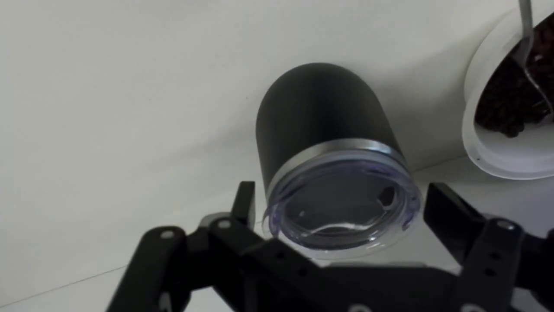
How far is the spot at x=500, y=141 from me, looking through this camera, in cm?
Around 26.8 centimetres.
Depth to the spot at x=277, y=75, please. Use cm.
The depth is 24.0 centimetres.
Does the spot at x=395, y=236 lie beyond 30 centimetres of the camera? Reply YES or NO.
NO
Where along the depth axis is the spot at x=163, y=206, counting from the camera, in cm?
I'd say 32.2 centimetres.
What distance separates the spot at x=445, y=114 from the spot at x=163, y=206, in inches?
Around 11.0 inches.
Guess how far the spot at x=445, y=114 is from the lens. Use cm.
Around 27.6 centimetres.
